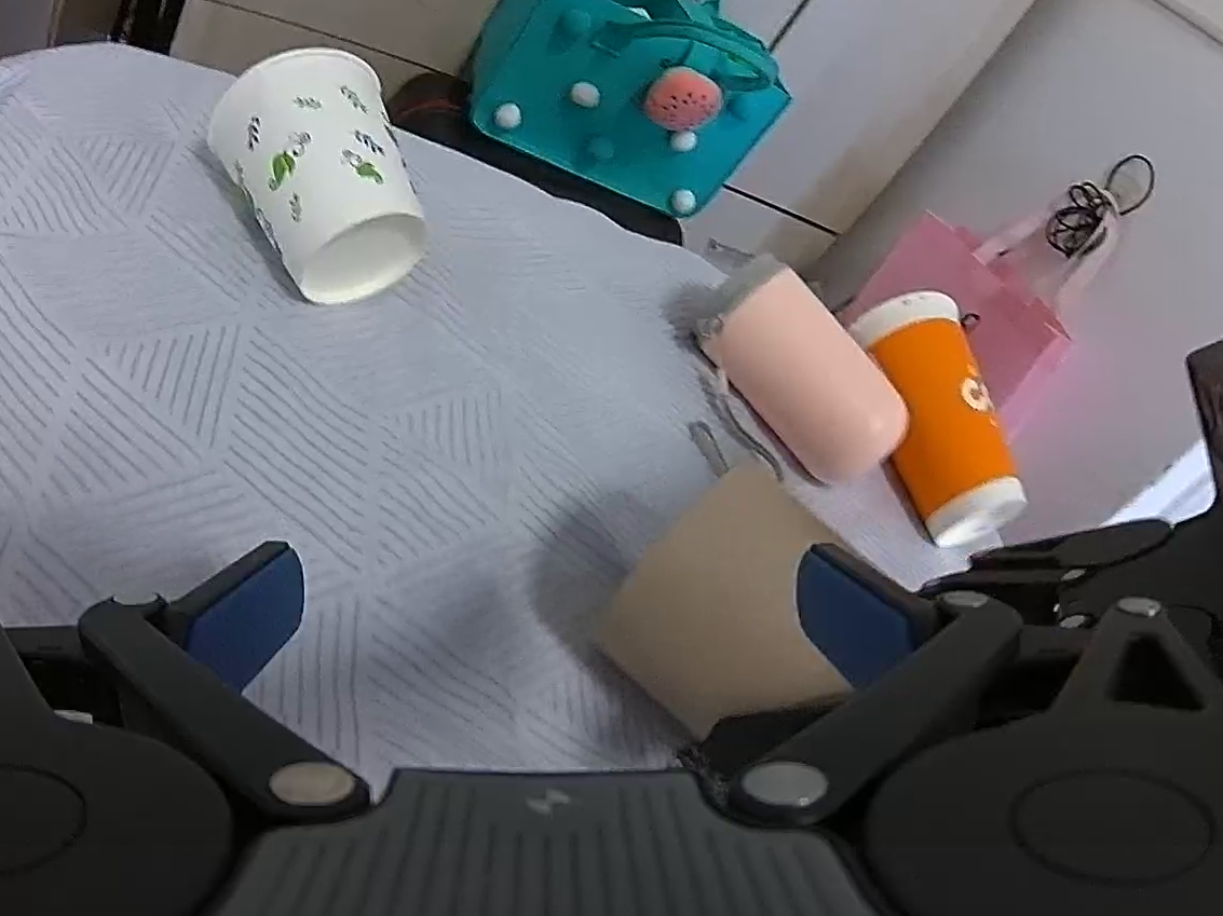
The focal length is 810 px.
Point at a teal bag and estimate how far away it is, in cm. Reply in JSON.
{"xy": [589, 54], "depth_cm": 72.9}
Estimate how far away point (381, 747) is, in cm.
19.1
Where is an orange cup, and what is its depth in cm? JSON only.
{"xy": [955, 468], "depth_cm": 39.9}
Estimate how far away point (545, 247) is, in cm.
39.9
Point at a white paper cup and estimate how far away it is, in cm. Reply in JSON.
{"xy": [302, 137], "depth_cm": 26.8}
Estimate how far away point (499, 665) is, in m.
0.23
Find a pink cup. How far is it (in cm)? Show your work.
Pixel: (776, 342)
Edges: (723, 282), (880, 462)
Apparent size = sqrt((880 - 723)^2 + (462 - 282)^2) = 239 px
Physical size ≈ 11.7 cm
Depth = focal length * physical size / apparent size = 810 * 11.7 / 239 = 39.7 cm
